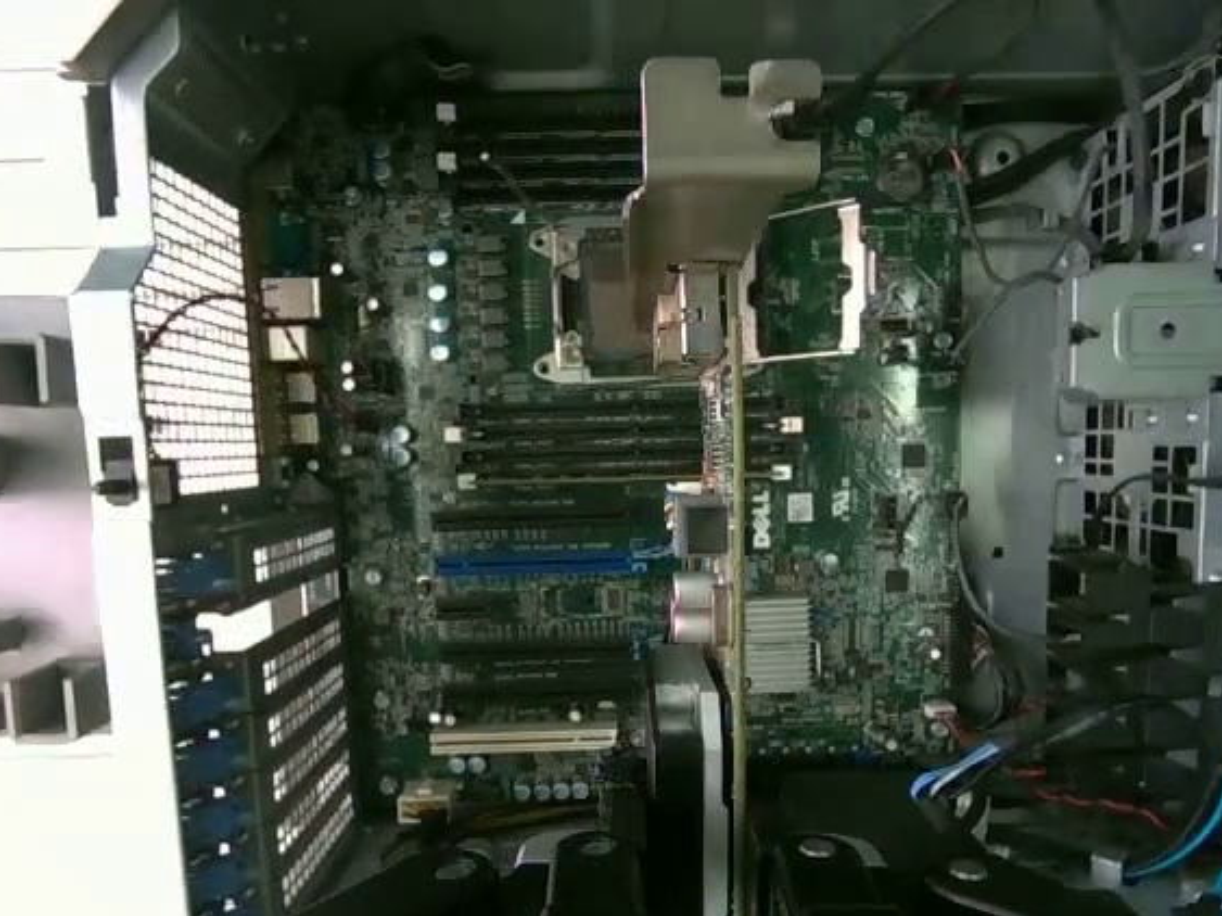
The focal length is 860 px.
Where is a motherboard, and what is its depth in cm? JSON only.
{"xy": [524, 476], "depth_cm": 38.7}
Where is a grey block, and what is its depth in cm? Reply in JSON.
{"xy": [3, 634], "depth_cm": 39.6}
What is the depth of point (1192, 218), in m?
0.322
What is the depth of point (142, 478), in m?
0.240
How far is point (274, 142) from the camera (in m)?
0.358
